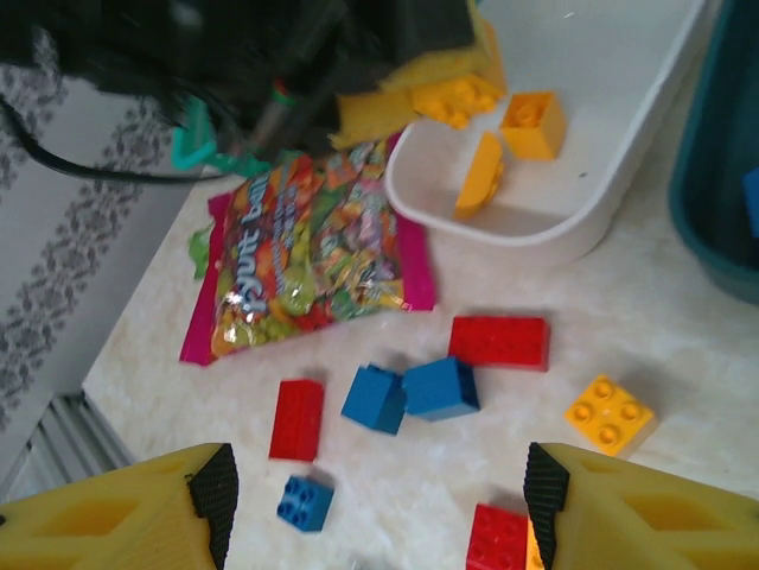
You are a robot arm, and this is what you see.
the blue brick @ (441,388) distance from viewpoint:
301 millimeters
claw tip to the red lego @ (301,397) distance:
294 millimeters
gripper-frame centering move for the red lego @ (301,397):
left 62 millimeters and down 169 millimeters
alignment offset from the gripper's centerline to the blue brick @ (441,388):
right 40 millimeters and down 116 millimeters
